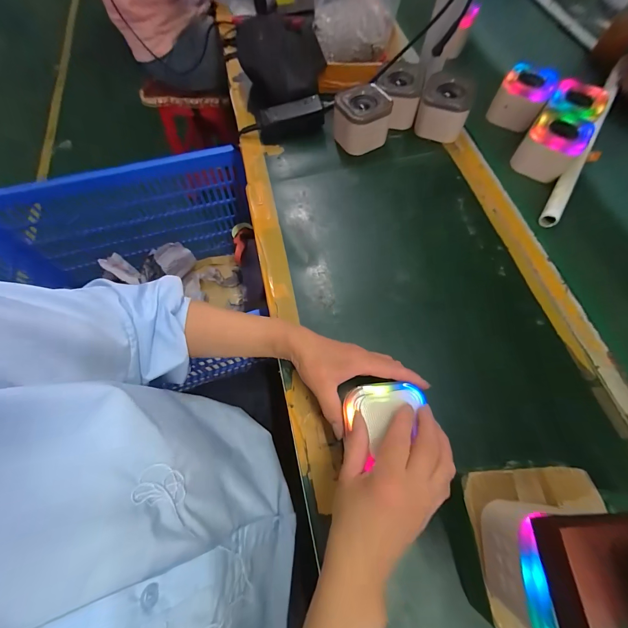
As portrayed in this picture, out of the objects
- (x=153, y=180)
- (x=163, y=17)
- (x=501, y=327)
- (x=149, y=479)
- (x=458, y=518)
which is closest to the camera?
(x=149, y=479)

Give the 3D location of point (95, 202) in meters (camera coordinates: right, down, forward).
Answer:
(-0.556, -0.284, 0.733)

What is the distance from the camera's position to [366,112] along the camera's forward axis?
50.1cm

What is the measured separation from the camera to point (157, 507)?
0.217m

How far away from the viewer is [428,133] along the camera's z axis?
55.0cm

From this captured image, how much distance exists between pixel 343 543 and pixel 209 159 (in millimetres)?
797

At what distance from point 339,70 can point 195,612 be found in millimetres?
798

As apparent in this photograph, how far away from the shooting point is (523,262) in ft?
1.475

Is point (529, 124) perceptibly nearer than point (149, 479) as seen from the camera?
No

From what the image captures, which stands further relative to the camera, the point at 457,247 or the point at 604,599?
the point at 457,247

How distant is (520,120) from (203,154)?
2.262 feet

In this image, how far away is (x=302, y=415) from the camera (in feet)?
1.202

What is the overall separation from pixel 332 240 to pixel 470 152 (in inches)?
13.04

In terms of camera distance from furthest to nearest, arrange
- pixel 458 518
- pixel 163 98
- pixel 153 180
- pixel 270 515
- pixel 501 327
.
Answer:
pixel 163 98 > pixel 153 180 > pixel 501 327 > pixel 270 515 > pixel 458 518

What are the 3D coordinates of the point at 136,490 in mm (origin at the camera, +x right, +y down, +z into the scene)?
(-130, 130, 211)

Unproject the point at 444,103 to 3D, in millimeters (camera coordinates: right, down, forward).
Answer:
(231, -373, 510)

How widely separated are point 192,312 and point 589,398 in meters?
0.524

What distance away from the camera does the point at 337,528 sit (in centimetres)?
23.9

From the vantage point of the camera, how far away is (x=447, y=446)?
26.2 centimetres

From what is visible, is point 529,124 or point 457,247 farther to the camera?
point 529,124

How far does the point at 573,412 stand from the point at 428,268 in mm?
259

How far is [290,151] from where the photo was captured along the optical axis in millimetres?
563

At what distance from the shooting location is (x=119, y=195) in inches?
29.20
